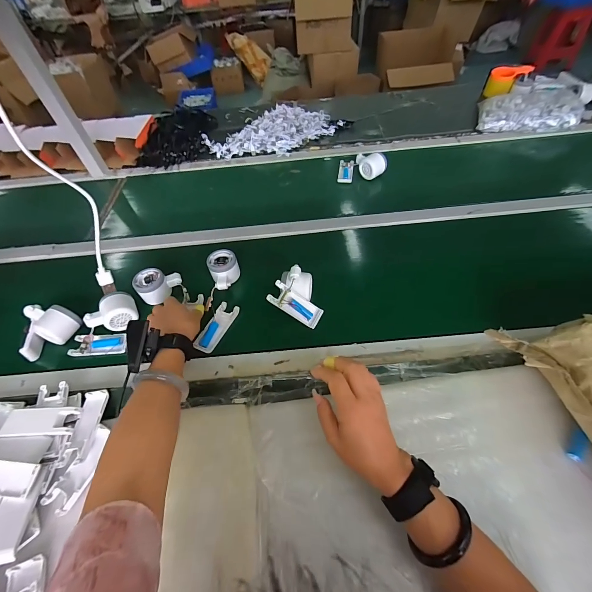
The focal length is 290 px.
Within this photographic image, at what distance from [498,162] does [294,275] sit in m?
0.88

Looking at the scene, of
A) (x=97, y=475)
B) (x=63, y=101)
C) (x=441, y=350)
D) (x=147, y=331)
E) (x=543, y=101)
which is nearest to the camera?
(x=97, y=475)

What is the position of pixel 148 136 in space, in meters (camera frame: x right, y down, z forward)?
(-0.493, -0.530, 0.970)

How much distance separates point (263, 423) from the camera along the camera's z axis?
16.86 inches

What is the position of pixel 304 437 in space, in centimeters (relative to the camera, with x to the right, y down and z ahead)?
(1.2, 20.5, 42.1)

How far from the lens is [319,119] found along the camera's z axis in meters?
1.00

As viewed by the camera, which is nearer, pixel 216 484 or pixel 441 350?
pixel 216 484

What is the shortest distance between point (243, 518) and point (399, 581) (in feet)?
0.62

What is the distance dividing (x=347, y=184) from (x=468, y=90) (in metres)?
0.77

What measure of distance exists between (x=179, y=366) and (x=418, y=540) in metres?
0.36

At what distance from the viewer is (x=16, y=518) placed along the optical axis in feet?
1.16

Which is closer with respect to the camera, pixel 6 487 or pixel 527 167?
pixel 6 487

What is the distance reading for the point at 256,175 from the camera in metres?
0.85

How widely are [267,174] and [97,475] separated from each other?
0.79 m

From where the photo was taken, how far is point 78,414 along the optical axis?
17.54 inches

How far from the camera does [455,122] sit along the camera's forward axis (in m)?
0.94

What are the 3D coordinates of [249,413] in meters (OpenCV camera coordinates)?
(-0.070, 0.175, 0.434)

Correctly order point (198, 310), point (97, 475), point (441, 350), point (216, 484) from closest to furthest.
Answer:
point (97, 475)
point (216, 484)
point (441, 350)
point (198, 310)

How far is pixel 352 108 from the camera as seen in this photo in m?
1.06

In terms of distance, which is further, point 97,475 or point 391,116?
point 391,116

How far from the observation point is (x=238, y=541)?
34.4 cm

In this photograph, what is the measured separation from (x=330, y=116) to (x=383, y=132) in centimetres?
20.2

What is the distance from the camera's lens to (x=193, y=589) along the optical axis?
0.30 m
